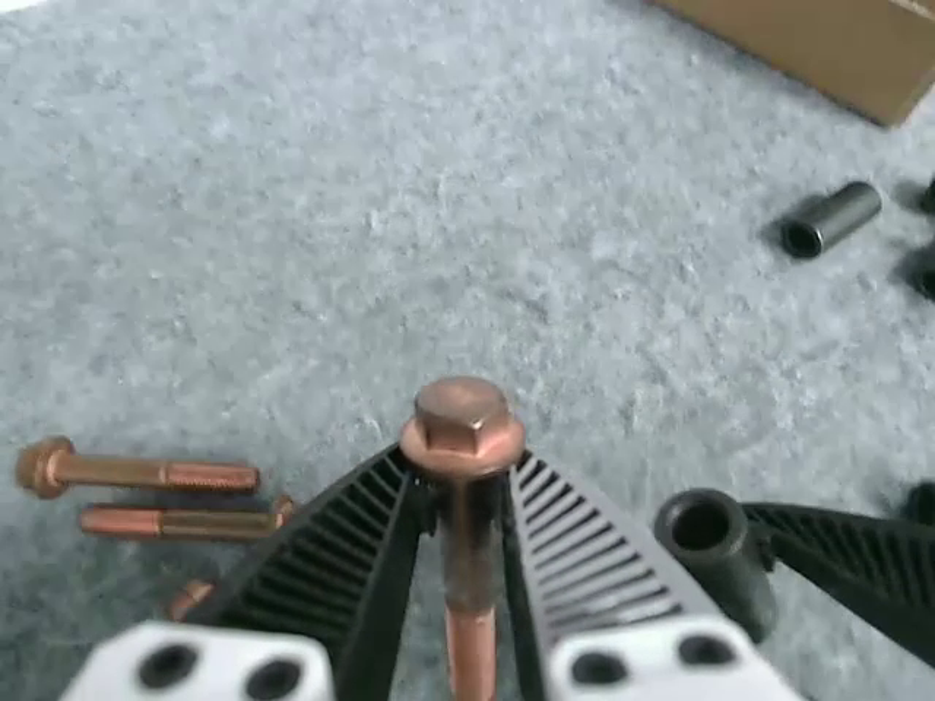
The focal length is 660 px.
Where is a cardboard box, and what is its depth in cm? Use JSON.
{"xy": [865, 51], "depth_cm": 26.8}
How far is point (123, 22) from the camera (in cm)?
31.6
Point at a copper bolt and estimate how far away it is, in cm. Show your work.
Position in the image: (50, 466)
Opposite edges: (16, 468), (254, 468)
Apparent size = 254 − 16 = 238 px
True size ≈ 7.5 cm
Distance from the camera = focal length × true size ÷ apparent size = 660 × 7.5 ÷ 238 = 20.8 cm
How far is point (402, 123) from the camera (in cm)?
29.0
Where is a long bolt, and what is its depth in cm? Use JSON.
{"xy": [462, 437], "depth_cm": 11.0}
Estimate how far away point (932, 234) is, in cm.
26.4
